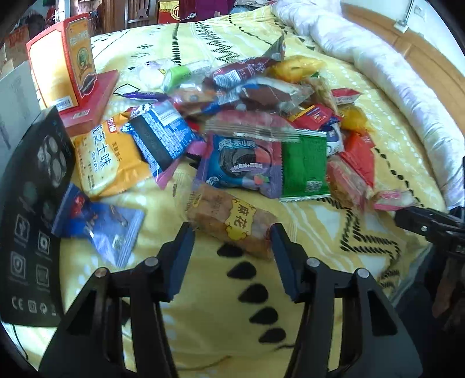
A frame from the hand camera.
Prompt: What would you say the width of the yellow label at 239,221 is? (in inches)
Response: 0.6

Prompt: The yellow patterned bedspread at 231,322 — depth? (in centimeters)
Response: 9.9

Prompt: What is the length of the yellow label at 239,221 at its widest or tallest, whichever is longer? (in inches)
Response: 1.1

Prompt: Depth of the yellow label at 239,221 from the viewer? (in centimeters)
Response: 11.7

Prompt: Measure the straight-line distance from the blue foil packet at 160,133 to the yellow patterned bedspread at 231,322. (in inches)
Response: 6.8

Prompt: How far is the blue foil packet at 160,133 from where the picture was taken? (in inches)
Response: 6.3

